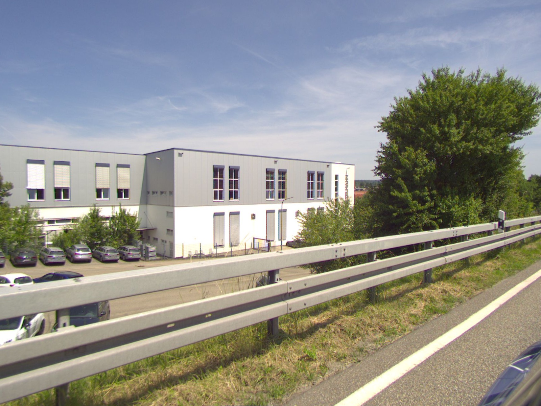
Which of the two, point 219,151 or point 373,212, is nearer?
point 373,212

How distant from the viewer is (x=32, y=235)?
34.9m

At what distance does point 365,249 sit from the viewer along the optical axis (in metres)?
21.3

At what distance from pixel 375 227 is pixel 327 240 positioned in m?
2.87

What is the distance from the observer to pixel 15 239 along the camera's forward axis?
3316cm

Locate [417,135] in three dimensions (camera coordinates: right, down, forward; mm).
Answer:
(8762, -3875, 20653)

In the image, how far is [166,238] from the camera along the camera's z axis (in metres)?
48.2

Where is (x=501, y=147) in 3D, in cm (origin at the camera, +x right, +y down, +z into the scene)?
(1405, -328, 2142)

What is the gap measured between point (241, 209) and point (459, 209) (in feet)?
127

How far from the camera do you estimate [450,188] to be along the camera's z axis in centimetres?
1947

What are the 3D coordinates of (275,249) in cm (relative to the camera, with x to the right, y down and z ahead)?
(75, 743, 5608)

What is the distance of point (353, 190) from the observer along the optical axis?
7627cm

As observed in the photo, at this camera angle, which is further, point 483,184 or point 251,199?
point 251,199

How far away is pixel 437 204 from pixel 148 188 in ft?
144

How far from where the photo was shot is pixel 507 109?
18.5 meters

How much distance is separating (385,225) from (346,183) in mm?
54934

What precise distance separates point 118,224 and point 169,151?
494 inches

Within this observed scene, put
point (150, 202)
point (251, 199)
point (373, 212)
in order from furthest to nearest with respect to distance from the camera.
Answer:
point (251, 199) > point (150, 202) > point (373, 212)

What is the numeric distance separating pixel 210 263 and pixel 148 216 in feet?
62.4

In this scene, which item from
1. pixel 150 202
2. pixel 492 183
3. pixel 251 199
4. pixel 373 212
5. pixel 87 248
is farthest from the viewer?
pixel 251 199

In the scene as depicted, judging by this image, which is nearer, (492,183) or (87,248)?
(492,183)

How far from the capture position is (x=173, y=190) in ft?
151

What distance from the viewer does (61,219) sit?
45.4m
